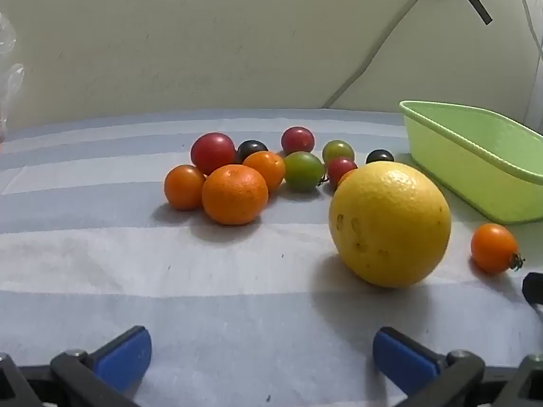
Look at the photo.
Which side of the yellow fruit at pixel (389,215), left or right from the camera's view, can a gripper come in from sideways with no risk of bumping the green tomato at pixel (304,170)?
Answer: Right.
When painting this scene from back to front, would the green tomato at pixel (304,170) be painted before the yellow fruit at pixel (389,215)?
Answer: Yes.
With two side-by-side cameras at this spot, which would have the smaller pixel offset between views: the green tomato at pixel (304,170) or the yellow fruit at pixel (389,215)?
Answer: The green tomato.
Compared with the green tomato at pixel (304,170), is the yellow fruit at pixel (389,215) the object that calls for a narrower grip from the robot hand?
Answer: No.
